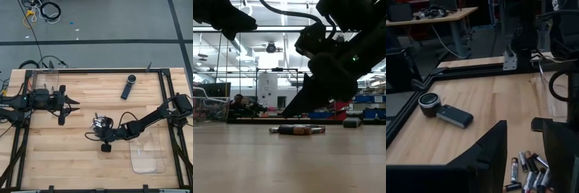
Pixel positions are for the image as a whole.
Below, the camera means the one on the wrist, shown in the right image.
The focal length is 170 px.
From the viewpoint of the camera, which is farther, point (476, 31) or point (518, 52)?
point (476, 31)

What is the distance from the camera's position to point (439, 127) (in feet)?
1.61

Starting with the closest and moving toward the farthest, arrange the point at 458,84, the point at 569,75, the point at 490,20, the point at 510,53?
the point at 569,75
the point at 458,84
the point at 510,53
the point at 490,20

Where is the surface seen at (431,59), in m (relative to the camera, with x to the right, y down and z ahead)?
(-0.887, -0.653, 3.235)

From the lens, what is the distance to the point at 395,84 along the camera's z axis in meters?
2.46

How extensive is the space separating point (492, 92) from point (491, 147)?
0.51 meters

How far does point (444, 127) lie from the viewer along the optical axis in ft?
1.59

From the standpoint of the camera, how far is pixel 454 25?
2650 millimetres

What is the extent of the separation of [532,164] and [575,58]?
0.21 m

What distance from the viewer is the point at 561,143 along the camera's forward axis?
71 millimetres

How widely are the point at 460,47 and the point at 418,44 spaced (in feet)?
4.80

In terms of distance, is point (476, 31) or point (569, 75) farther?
point (476, 31)

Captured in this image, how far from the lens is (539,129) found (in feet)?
0.88

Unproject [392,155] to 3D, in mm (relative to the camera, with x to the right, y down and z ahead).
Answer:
(-211, 141, 441)

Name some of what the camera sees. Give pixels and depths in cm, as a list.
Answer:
- batteries (528,181): 30.3 cm

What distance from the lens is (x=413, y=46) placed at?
12.247 feet

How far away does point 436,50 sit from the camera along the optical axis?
3.52m

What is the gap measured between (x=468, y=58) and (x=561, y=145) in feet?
9.68
